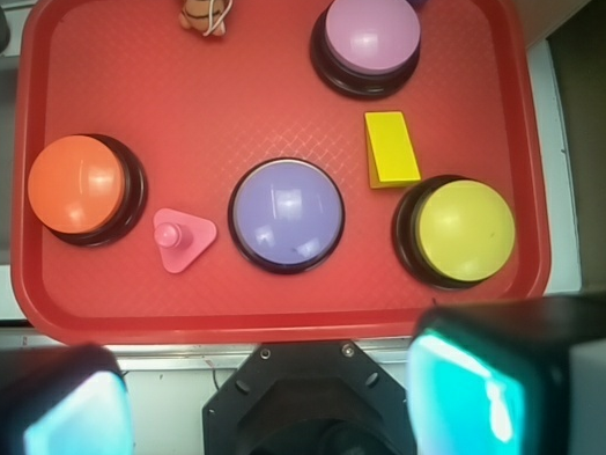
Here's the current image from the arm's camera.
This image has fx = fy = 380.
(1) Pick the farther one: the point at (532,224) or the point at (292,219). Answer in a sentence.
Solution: Checking the point at (532,224) against the point at (292,219), the farther from the camera turns out to be the point at (532,224).
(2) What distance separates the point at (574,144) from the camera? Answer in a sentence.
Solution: Relative to the camera, the point at (574,144) sits at a depth of 32.4 cm.
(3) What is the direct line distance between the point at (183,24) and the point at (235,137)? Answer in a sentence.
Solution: The real-world distance between the point at (183,24) and the point at (235,137) is approximately 10.4 cm.
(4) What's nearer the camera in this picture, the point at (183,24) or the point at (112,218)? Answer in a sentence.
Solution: Between the point at (112,218) and the point at (183,24), the nearer to the camera turns out to be the point at (112,218).
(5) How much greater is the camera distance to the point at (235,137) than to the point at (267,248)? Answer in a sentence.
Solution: Along the optical axis, the point at (235,137) lies beyond the point at (267,248) by 4.1 cm.
